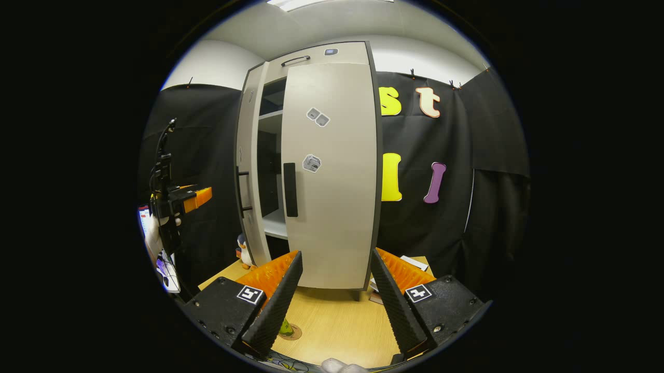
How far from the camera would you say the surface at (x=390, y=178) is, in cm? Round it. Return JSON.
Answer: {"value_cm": 90}
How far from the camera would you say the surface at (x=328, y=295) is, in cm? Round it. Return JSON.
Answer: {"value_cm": 58}
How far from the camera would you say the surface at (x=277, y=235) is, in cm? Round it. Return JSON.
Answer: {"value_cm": 53}
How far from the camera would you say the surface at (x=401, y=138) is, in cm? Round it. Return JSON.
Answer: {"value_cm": 83}
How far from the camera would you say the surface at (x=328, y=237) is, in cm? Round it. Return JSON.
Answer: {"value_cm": 43}
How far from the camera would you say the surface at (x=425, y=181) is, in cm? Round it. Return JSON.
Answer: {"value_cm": 86}
